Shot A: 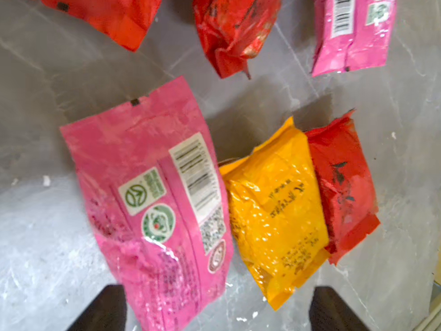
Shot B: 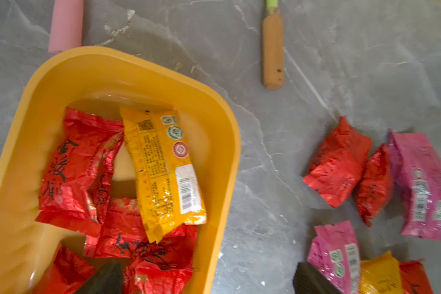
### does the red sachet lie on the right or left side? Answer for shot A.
right

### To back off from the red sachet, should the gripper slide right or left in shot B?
left

